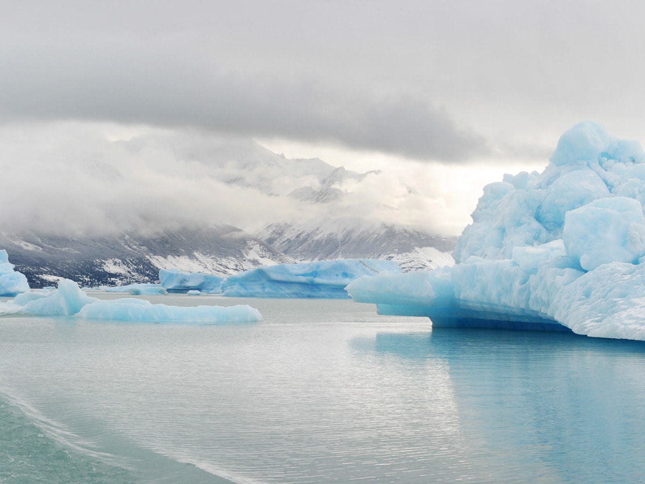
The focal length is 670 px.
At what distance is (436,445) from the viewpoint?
23.4ft

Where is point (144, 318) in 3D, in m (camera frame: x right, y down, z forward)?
(-7.40, 3.16, 27.69)

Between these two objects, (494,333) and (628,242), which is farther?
(494,333)

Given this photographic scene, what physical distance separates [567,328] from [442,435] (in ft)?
52.9

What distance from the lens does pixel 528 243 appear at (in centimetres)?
2589

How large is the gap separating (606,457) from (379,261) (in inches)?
2193

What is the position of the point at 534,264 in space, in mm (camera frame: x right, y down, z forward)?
(6410, 674, 20156)

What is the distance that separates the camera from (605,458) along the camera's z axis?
669cm

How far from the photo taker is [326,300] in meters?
69.6

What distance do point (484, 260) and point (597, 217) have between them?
4.29 metres

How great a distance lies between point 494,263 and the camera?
68.2 ft

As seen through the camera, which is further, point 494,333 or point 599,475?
point 494,333

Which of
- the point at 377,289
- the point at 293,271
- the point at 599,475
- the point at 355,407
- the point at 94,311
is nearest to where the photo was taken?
the point at 599,475

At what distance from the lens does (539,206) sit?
26250 millimetres

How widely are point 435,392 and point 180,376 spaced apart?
474cm

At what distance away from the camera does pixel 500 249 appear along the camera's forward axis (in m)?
27.7

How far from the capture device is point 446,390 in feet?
35.2

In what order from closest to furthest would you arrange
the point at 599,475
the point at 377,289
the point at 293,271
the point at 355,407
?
the point at 599,475
the point at 355,407
the point at 377,289
the point at 293,271

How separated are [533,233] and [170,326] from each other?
47.8 ft

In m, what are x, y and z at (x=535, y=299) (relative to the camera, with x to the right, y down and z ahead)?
(6.15, 1.66, 19.30)

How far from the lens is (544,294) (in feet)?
61.8

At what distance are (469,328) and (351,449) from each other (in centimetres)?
1923

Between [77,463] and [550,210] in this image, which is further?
[550,210]
